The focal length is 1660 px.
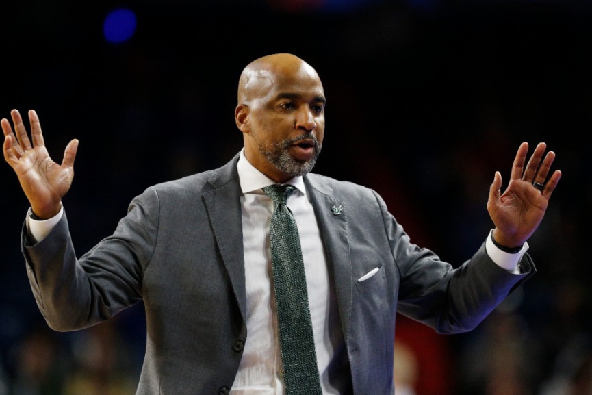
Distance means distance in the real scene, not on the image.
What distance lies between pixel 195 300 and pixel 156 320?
13cm

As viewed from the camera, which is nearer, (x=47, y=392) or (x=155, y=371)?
(x=155, y=371)

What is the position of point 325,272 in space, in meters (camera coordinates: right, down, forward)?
(0.09, 0.23, 5.15)

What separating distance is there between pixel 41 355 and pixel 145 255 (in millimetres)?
6767

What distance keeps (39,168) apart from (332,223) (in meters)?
1.16

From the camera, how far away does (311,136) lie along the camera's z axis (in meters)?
5.23

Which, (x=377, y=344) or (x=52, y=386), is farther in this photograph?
(x=52, y=386)

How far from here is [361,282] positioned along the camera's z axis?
5148 mm

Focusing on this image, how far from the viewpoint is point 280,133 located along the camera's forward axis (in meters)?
5.26

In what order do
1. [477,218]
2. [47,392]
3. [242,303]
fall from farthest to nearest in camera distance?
[477,218] → [47,392] → [242,303]

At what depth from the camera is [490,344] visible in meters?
11.9

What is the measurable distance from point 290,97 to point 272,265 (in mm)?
582

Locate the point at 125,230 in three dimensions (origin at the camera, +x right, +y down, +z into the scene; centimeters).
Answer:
(-51, 10, 496)

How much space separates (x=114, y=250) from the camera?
485cm

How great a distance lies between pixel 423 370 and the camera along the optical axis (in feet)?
43.0

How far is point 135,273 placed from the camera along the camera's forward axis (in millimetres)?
4890

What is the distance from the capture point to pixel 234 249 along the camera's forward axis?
16.3 feet

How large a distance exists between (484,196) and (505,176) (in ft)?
1.93

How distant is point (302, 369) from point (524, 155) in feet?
3.46

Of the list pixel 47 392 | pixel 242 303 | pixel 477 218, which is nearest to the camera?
pixel 242 303

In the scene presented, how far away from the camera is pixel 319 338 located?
498cm

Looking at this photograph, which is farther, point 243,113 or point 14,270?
point 14,270

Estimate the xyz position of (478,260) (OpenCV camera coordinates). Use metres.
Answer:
(0.59, 0.20, 5.33)
